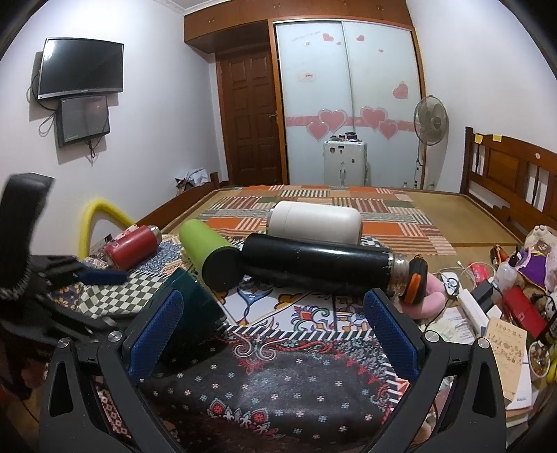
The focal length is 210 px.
(1) What is the distance between the camera and the cup at pixel (x=195, y=314)? Roughly is fine. Write numbers in words.
Solution: seventeen centimetres
(2) how far away is point (x=308, y=188) from the camera in this shot
Roughly is fine. Write numbers in words.
Solution: one hundred thirty-four centimetres
(3) How far back from point (x=142, y=212) is point (x=395, y=140) along the optical axis? Roughly is fine. Write numbers in words.
Solution: twenty-seven centimetres
(4) Can you tell me whether point (x=336, y=119) or point (x=309, y=411) is closer to the camera?
Solution: point (x=309, y=411)
(5) Estimate the distance that separates the cup at pixel (x=195, y=314) and point (x=308, y=328). Roughly is fine. Write numbers in words.
Solution: twelve centimetres
